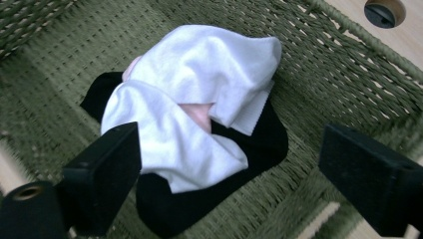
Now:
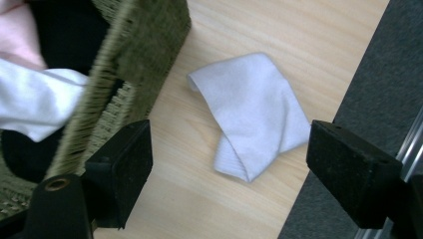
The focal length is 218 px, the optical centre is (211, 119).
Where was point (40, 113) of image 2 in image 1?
[200, 174]
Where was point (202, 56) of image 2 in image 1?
hidden
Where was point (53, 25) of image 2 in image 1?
hidden
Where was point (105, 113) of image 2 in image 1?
[242, 188]
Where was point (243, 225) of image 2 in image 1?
out of view
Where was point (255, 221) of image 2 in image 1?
out of view
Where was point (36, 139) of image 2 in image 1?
[173, 191]
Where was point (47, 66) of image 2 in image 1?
[211, 129]
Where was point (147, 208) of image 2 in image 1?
out of view
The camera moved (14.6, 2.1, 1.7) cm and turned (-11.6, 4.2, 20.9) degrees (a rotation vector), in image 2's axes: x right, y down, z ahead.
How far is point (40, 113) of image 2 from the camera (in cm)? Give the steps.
Same point in image 1: (200, 174)
Lens distortion: small
With the camera's turn undone = (200, 174) rotated by (11.6, -4.2, -20.9) degrees = (197, 133)
Disparity in x = 197 - 40 = 157 px
Pixels from centre = 197 - 211 = -14 px
Depth = (focal length * move right - pixels from centre * move ahead) / disparity = (218 * 14.6 - (-14) * 1.7) / 157 = (3182.8 - (-23.8)) / 157 = 3206.6 / 157 = 20.4 cm
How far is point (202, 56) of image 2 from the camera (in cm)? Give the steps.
Same point in image 1: hidden, so can't triangulate
Depth by eye: about 23.4 cm
